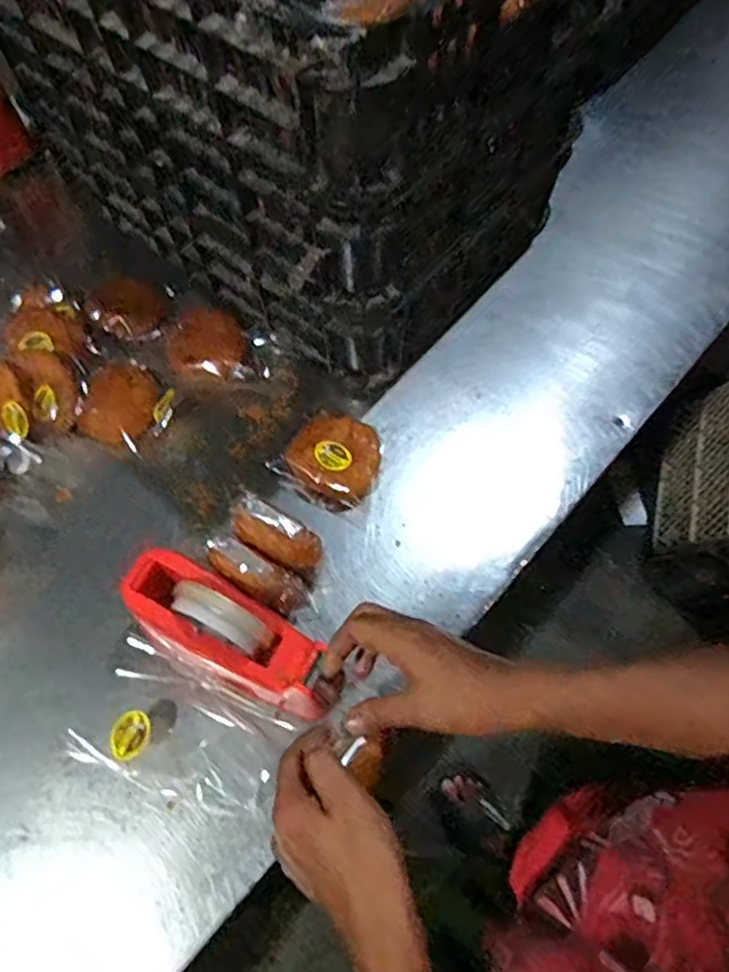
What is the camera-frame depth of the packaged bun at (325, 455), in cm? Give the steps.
Edges: (369, 424), (306, 500)
Physical size across the view: about 10.7 cm
Size in pixels = sqrt((369 - 306)^2 + (500 - 424)^2) = 99 px
Focal length: about 640 px
Depth = focal length * physical size / size in pixels = 640 * 10.7 / 99 = 69.2 cm
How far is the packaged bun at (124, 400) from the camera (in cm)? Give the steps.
Edges: (140, 365), (107, 446)
Physical size across the view: about 10.0 cm
Size in pixels = sqrt((140 - 107)^2 + (446 - 365)^2) = 87 px
Depth = focal length * physical size / size in pixels = 640 * 10.0 / 87 = 73.6 cm
